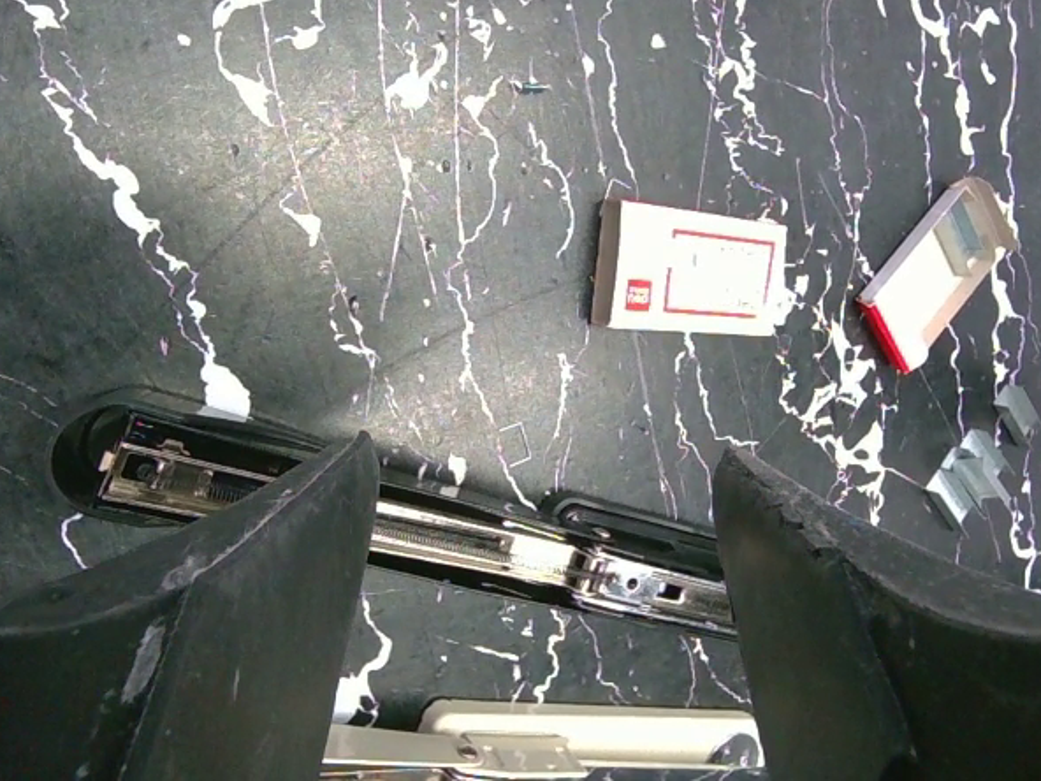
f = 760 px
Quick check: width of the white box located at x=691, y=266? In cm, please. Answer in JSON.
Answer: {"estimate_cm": 3.8}
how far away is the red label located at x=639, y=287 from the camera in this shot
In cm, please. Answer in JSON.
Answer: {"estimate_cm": 23.7}
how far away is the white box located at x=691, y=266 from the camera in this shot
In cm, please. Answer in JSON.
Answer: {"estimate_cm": 24.5}
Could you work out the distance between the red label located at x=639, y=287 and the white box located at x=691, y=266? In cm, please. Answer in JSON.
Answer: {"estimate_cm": 2.1}
